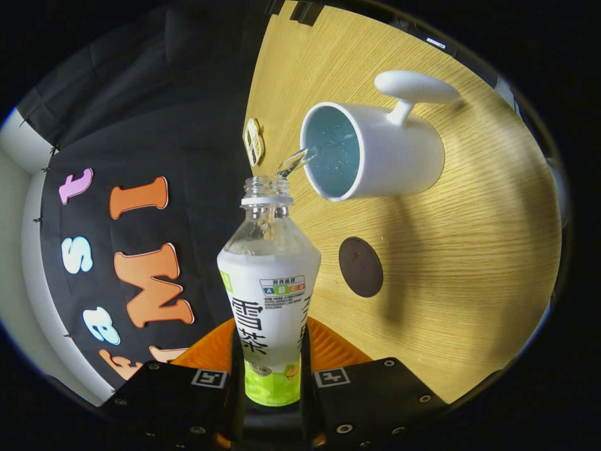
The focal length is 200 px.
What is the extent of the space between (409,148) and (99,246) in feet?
3.287

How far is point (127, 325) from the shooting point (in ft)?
1.617

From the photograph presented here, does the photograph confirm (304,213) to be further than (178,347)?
No

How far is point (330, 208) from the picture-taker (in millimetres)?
359

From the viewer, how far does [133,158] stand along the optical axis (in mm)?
674

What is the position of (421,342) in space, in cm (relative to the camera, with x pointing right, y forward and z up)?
(16.7, 18.9, -16.9)

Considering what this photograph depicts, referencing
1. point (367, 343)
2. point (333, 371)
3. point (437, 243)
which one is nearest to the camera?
point (333, 371)

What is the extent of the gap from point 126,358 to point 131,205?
31.11 inches

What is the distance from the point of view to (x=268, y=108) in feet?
1.535

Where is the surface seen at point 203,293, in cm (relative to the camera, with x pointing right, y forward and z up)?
(-33.8, 62.9, -27.6)

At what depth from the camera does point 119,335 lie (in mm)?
465

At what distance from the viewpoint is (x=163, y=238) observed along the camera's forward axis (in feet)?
2.083

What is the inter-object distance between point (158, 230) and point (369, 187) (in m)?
0.771

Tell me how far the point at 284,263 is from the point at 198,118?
109.8cm

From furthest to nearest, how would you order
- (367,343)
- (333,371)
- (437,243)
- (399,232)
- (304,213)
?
(304,213) > (367,343) > (399,232) > (437,243) > (333,371)

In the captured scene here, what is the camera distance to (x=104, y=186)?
0.601m

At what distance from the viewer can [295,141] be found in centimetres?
40.8

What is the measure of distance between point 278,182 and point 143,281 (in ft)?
2.537

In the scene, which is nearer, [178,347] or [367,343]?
[367,343]

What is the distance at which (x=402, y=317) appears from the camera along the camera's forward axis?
22.8 cm

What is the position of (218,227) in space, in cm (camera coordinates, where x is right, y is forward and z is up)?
(-29.9, 70.7, -0.5)

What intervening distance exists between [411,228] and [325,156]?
0.134 metres

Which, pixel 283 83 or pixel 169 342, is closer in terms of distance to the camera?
pixel 283 83
